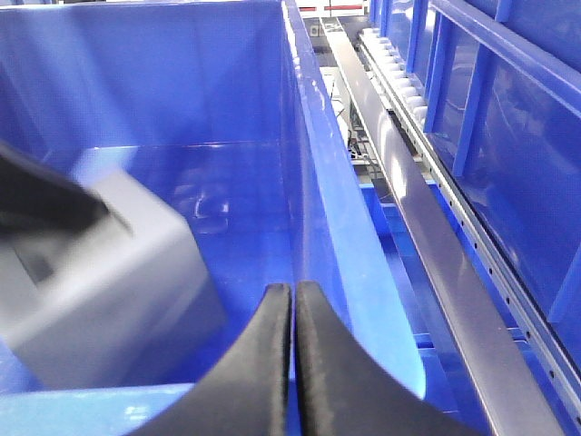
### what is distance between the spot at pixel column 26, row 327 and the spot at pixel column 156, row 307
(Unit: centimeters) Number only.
6.0

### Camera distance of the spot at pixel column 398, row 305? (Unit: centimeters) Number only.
13.9

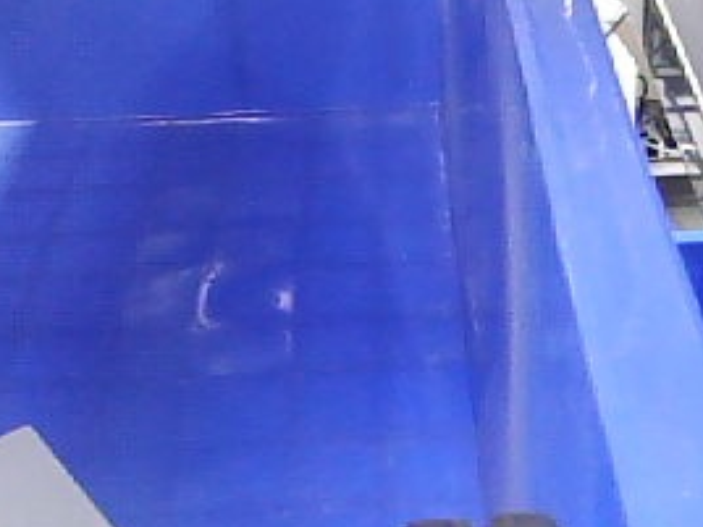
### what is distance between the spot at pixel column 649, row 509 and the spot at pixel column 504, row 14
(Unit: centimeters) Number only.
14.7

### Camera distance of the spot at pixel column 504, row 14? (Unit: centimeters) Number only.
26.9

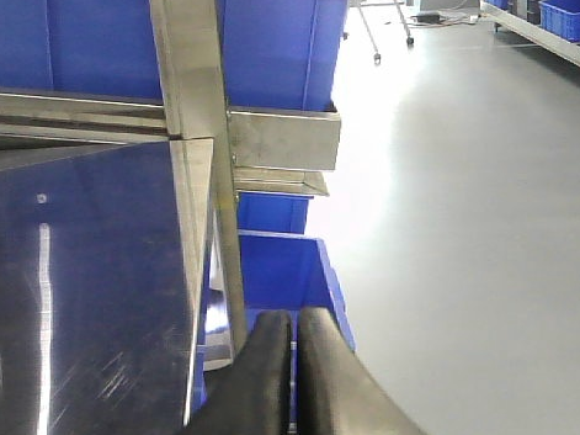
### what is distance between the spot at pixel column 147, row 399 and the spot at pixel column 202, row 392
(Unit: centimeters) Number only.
3.8

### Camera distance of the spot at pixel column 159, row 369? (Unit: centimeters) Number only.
34.0

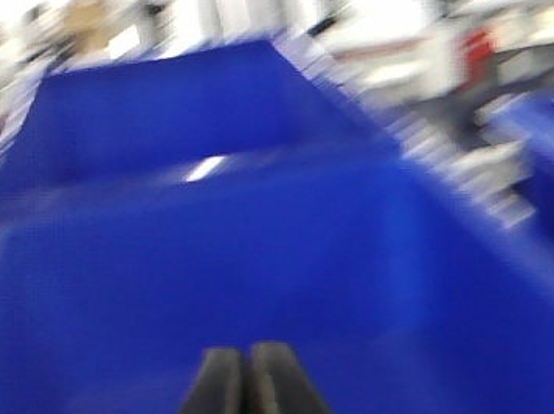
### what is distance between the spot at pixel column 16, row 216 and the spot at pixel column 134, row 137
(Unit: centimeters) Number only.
53.3

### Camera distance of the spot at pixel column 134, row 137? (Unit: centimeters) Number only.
108.7

